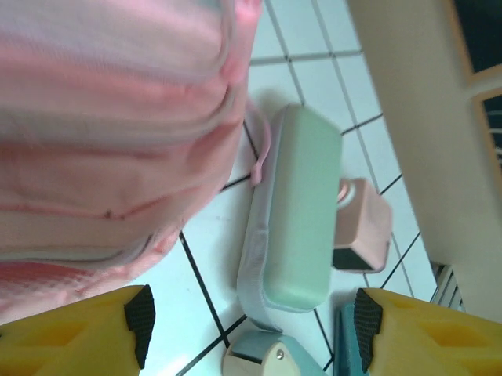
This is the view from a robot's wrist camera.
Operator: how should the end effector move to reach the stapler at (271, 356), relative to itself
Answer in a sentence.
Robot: The displacement from the fingertips to the stapler at (271, 356) in the end-effector frame is 0.013 meters right, 0.119 meters down and 0.066 meters forward.
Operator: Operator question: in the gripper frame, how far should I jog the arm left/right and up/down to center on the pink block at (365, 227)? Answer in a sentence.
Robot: To center the pink block at (365, 227) on the tool axis, the gripper moves 0.104 meters right and 0.086 meters down.
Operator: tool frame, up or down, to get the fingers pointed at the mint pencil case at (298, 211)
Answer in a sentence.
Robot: For pointing at the mint pencil case at (298, 211), the required vertical shift in gripper coordinates is down.
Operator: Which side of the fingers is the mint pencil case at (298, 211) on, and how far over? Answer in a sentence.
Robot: Taken left-right from the claw, the mint pencil case at (298, 211) is located 0.036 meters right.
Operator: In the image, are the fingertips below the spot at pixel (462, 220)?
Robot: Yes.
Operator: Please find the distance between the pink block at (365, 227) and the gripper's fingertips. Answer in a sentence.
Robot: The Euclidean distance from the gripper fingertips to the pink block at (365, 227) is 0.219 meters.
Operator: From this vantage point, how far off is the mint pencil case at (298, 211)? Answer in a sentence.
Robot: In camera coordinates, the mint pencil case at (298, 211) has a depth of 0.241 meters.
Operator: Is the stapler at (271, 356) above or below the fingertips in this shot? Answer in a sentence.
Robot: In the shot, the stapler at (271, 356) is below the fingertips.
